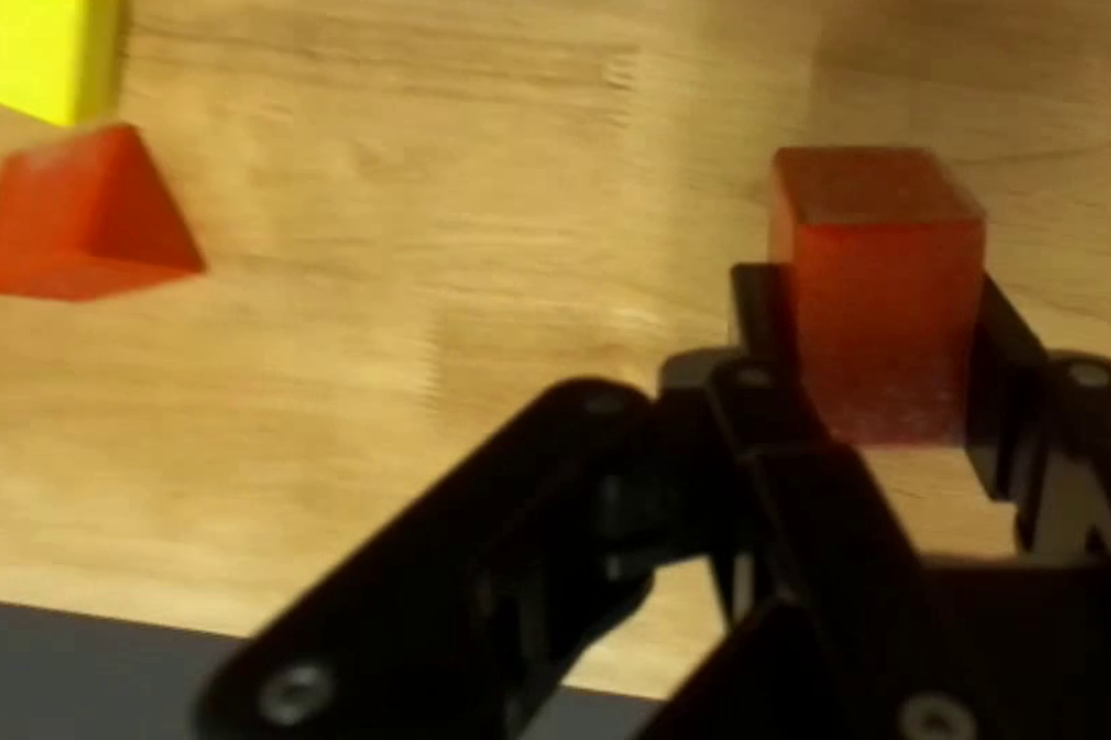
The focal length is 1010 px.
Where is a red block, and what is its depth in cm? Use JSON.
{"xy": [889, 301], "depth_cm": 14.6}
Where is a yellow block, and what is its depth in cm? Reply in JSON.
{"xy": [32, 32], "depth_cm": 24.5}
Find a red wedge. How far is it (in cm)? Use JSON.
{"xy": [73, 224], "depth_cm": 25.2}
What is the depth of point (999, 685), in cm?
8.0
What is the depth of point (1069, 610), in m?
0.090
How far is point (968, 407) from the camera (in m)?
0.155
